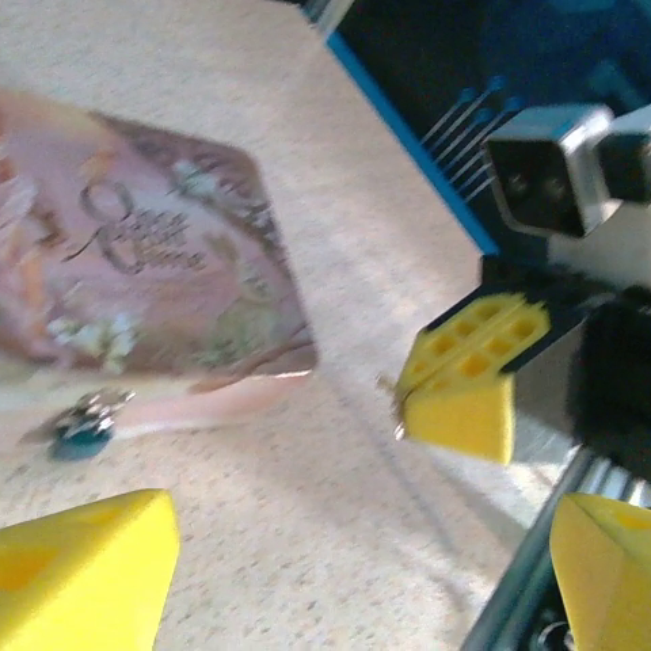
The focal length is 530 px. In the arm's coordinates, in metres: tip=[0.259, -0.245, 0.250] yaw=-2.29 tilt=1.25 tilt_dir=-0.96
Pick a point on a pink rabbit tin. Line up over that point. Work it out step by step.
Pink rabbit tin: at (105, 251)
Going straight down, the gripper lands: below the picture
Offset right in the picture ≈ -0.057 m
Offset up in the picture ≈ 0.167 m
Picture right, in the arm's axes = (cos(yaw), sin(yaw)) = (cos(-2.29), sin(-2.29)) = (-0.659, -0.752)
Picture up, in the arm's axes = (-sin(yaw), cos(yaw)) = (0.752, -0.659)
Move = offset right × picture right + offset up × picture up = -0.057 × (-0.659, -0.752) + 0.167 × (0.752, -0.659) = (0.163, -0.067) m
Goal = tip + move = (0.259, -0.245) + (0.163, -0.067) = (0.422, -0.312) m
Distance to move = √(0.163² + (-0.067)²) = 0.176 m
Lined up before moving (within 0.02 m)? 0.176 ≥ 0.02, so no
